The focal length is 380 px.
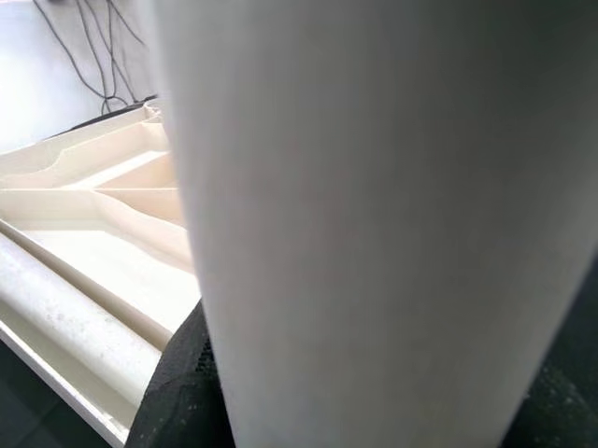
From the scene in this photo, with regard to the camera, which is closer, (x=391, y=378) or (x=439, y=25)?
(x=439, y=25)

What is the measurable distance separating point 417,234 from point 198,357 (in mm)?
43

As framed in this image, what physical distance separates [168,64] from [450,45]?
33 millimetres

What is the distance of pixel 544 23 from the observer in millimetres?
38

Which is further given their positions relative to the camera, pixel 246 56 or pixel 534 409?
pixel 534 409

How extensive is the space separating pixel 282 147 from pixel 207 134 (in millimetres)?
10

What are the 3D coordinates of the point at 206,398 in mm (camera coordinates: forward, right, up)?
(62, -15, -29)

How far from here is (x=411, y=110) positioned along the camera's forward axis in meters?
0.041

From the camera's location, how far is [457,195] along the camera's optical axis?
4.6 centimetres

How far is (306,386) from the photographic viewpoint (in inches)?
2.41

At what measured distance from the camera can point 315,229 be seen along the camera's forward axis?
49 millimetres

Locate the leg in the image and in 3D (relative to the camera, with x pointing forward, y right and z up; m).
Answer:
(374, 224), at (0.048, 0.009, 0.000)

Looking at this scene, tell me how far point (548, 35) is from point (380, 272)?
0.032 metres

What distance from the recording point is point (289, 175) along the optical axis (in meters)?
0.046

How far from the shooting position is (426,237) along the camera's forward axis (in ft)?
0.159

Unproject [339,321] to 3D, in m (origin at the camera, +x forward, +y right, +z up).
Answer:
(0.055, 0.006, -0.015)

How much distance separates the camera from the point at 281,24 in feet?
0.132
